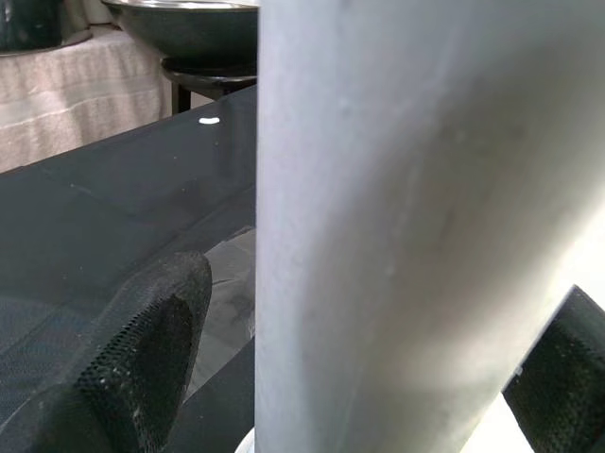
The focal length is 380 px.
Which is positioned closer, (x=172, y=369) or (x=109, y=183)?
(x=172, y=369)

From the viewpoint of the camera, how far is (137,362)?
0.211ft

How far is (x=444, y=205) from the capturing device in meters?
0.042

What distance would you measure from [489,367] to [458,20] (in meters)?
0.053

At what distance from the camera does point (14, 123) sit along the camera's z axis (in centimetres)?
71.9

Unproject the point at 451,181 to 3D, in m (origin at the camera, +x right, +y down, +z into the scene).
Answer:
(0.016, -0.004, 0.040)

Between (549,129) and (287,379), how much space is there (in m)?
0.053

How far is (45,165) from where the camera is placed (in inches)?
13.19

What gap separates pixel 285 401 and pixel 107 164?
34.0 cm

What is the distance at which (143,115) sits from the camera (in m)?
0.907

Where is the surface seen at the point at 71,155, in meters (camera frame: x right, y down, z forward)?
(-0.216, -0.063, 0.356)

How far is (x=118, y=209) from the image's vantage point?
0.286 metres

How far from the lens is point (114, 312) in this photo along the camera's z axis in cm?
6.9

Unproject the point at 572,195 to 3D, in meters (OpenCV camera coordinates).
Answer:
(0.030, -0.003, 0.043)

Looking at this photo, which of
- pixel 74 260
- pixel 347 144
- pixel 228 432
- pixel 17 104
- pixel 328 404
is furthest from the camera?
pixel 17 104

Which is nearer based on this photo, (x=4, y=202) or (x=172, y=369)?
(x=172, y=369)

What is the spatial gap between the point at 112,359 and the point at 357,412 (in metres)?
0.040

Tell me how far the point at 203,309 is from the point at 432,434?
0.176 ft

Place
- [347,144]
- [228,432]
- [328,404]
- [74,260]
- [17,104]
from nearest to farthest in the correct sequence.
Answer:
[347,144], [328,404], [228,432], [74,260], [17,104]

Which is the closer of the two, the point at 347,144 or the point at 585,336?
the point at 347,144

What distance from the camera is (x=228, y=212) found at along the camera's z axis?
0.289 metres

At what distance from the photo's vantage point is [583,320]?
65mm

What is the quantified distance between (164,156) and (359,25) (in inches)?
14.49
